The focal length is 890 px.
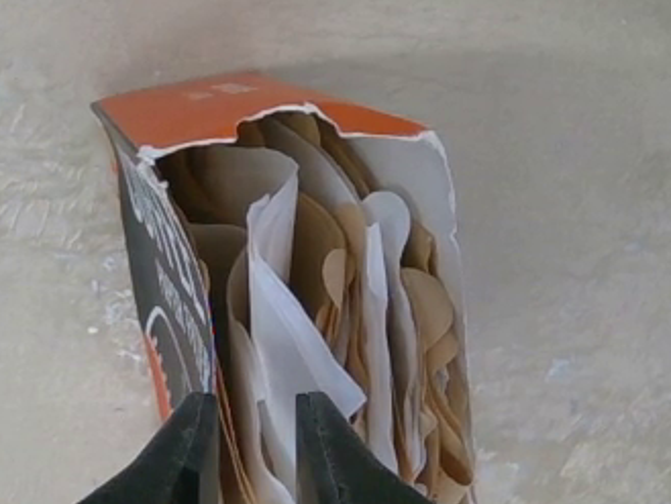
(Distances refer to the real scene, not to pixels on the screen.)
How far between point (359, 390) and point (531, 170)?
0.548 ft

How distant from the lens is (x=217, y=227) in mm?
180

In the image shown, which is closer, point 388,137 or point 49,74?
point 388,137

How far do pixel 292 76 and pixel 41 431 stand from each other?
0.15 metres

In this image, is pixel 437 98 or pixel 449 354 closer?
pixel 449 354

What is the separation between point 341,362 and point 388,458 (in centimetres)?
2.2

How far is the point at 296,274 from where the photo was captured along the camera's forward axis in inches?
7.00

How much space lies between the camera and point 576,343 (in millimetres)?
336

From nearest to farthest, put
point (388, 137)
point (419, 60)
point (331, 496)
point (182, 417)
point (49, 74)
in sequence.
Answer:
point (331, 496) < point (182, 417) < point (388, 137) < point (49, 74) < point (419, 60)

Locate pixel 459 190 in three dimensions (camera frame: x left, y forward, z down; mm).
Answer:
(-42, 311, -20)

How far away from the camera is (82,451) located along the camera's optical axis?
0.31m

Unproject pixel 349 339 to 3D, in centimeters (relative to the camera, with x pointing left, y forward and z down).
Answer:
(-0.2, 17.3, 1.7)

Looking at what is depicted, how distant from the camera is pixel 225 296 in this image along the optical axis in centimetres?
17.5

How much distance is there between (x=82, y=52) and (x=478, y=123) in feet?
0.43

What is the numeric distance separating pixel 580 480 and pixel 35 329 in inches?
8.56

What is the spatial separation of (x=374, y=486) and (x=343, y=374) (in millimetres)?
67

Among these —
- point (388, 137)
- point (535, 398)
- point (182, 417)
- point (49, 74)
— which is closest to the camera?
point (182, 417)

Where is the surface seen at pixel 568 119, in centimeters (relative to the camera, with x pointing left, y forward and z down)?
(-7.8, 31.1, -4.4)

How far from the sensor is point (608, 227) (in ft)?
1.07

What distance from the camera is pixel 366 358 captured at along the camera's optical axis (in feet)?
0.57

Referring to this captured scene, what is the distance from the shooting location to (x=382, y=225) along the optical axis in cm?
18.0

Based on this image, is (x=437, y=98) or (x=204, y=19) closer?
(x=204, y=19)

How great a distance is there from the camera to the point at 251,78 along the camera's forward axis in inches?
10.44
